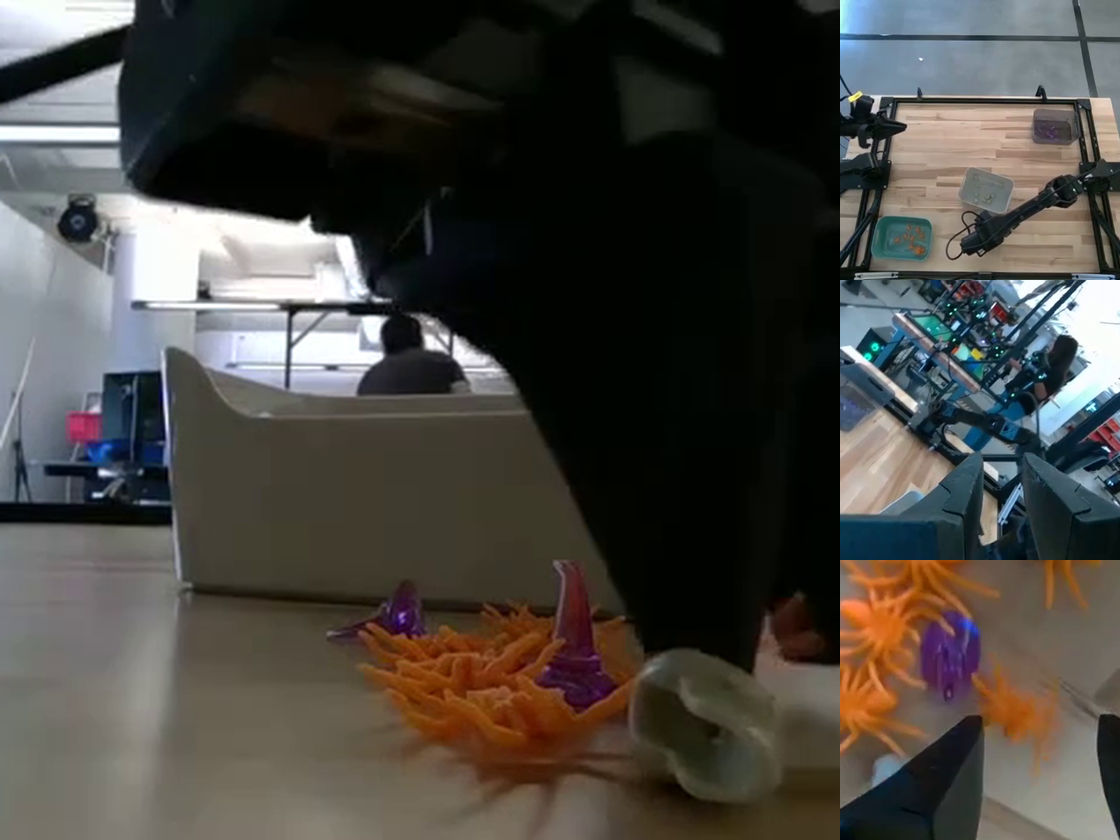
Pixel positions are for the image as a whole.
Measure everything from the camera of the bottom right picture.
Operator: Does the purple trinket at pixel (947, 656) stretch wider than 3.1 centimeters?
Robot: No.
